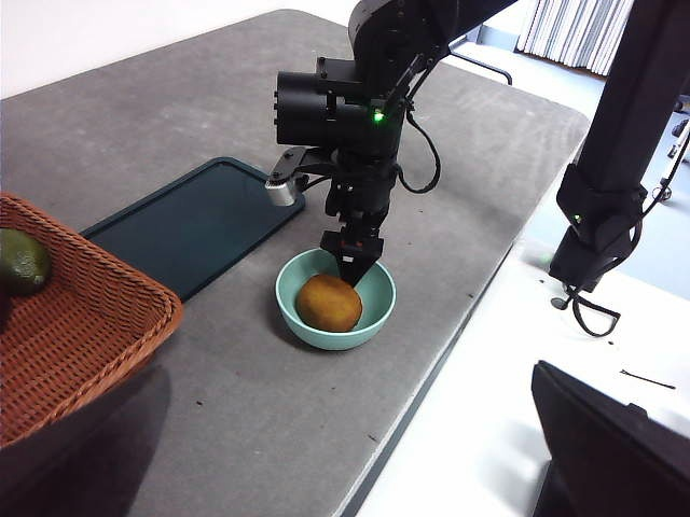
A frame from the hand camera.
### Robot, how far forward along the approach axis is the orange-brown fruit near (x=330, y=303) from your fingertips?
Roughly 33.5 cm.

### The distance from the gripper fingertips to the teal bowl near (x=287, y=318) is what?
Roughly 35.6 cm.

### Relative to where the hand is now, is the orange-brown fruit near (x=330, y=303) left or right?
Left.

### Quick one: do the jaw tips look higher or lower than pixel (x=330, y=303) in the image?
Lower.

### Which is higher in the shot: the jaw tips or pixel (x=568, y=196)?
Pixel (x=568, y=196).

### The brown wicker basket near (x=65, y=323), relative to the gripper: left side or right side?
Left.

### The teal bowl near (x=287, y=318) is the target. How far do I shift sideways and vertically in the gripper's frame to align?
6.5 cm left and 14.8 cm down.

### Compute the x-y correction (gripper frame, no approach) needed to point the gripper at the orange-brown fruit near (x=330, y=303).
2.4 cm left and 14.1 cm down.

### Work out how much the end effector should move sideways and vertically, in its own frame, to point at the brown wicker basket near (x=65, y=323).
27.8 cm left and 15.3 cm down.

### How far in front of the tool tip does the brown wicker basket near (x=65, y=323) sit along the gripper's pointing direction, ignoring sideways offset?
Roughly 31.7 cm.

